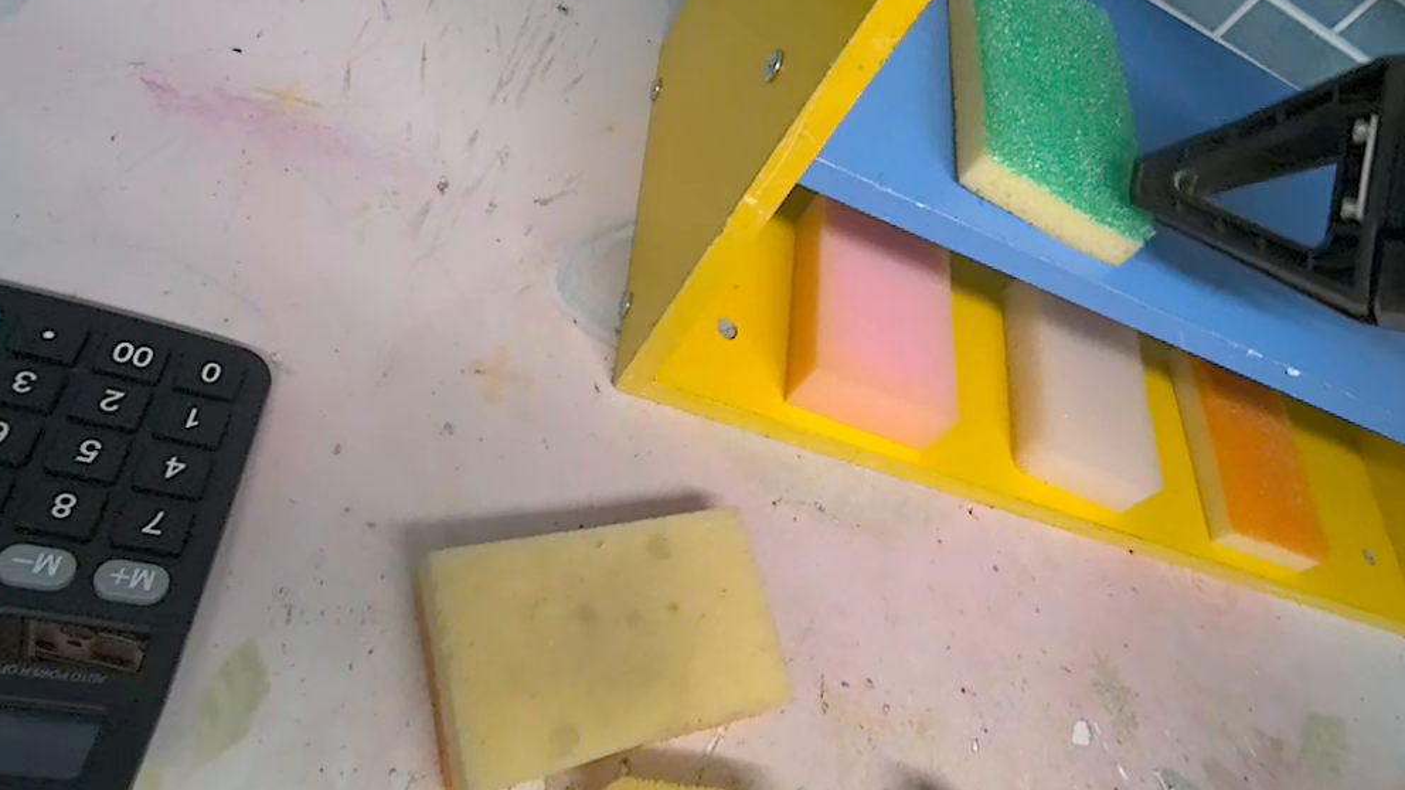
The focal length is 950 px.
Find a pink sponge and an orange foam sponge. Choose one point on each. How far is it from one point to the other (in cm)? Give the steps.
Pink sponge: at (867, 316), depth ≈ 41.3 cm
Orange foam sponge: at (1264, 523), depth ≈ 50.4 cm
Gap across the image ≈ 24.0 cm
Depth gap = 50.4 - 41.3 = 9.1 cm
Total distance = √(gap across the image² + depth gap²) = √(24.0² + 9.1²) = 25.7 cm
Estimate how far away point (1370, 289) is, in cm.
26.2
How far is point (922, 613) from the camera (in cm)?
40.6
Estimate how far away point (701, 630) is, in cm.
33.0
